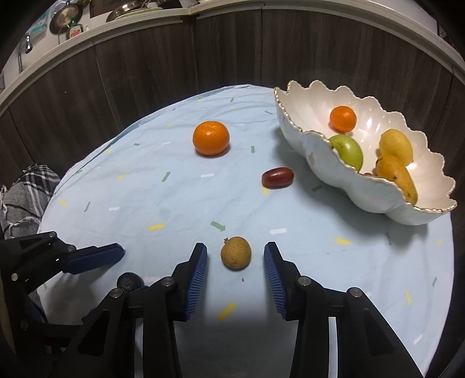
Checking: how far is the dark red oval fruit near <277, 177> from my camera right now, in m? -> 0.172
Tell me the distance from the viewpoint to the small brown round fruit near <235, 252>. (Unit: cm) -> 11.9
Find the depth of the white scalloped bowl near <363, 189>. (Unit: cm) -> 11.2
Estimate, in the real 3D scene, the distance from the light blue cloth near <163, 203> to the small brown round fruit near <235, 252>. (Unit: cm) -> 9.3
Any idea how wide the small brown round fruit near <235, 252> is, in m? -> 0.022
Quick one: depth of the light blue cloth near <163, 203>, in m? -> 0.168
